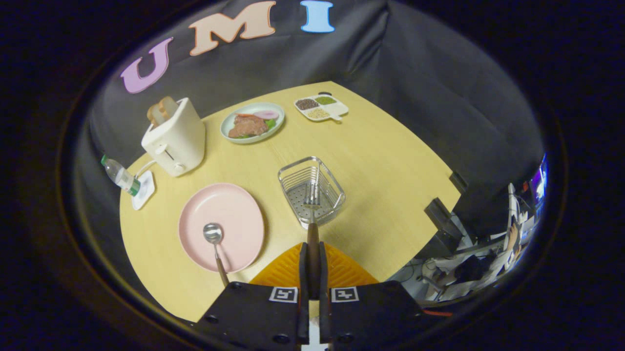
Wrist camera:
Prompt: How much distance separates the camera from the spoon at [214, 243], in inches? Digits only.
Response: 9.6

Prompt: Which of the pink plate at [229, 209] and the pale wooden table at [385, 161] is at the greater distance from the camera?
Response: pale wooden table

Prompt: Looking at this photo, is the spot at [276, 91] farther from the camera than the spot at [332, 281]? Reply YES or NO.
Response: YES

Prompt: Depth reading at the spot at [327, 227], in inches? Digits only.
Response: 11.5

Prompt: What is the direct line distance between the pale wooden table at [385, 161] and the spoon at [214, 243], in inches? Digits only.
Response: 18.1

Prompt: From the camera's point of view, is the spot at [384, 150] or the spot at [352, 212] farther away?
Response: spot at [384, 150]

